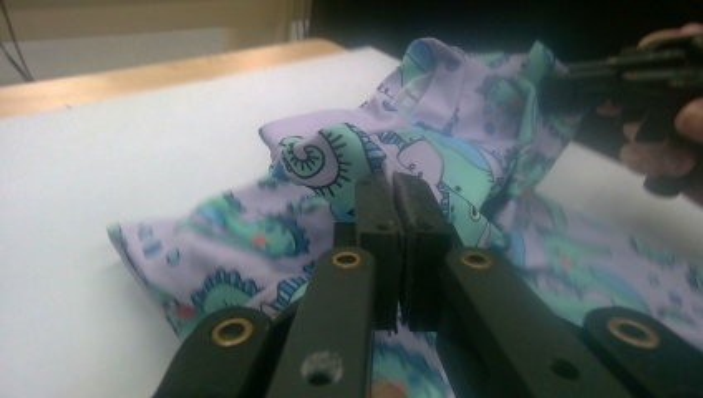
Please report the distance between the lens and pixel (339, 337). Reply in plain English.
Its depth is about 55 millimetres.

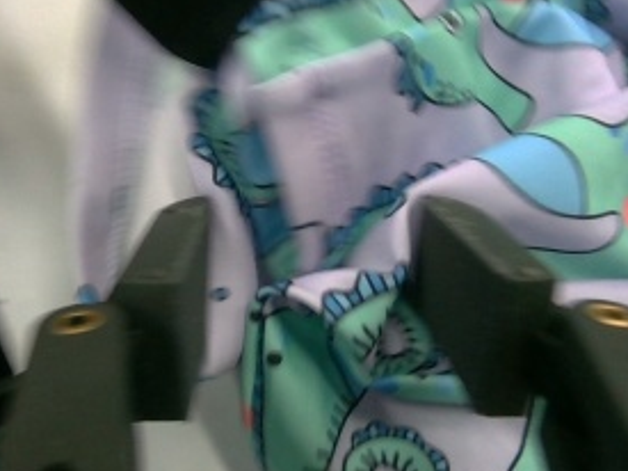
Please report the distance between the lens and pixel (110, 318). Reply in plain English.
Its depth is about 70 millimetres.

